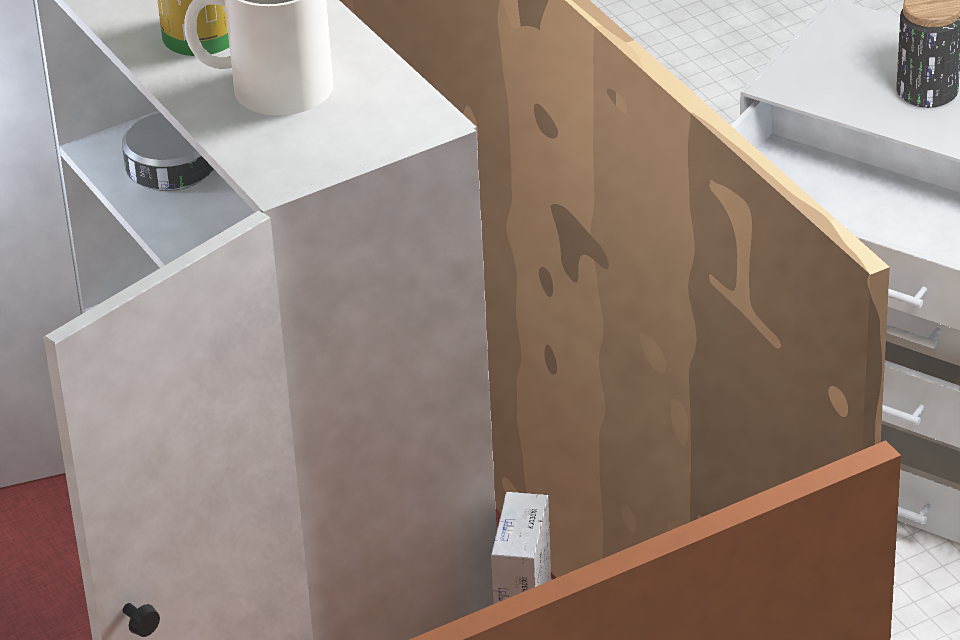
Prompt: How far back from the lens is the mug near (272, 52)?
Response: Maybe 258 centimeters.

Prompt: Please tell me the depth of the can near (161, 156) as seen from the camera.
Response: 286 centimeters.

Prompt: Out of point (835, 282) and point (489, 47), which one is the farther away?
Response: point (489, 47)

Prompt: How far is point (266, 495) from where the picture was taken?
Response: Around 266 centimeters.

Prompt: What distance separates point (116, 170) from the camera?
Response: Estimated at 291 centimeters.

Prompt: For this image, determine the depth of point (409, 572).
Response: It's roughly 284 centimeters from the lens.

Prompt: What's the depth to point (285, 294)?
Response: The camera is 258 centimeters from point (285, 294).

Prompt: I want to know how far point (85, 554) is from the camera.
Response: It's 253 centimeters away.

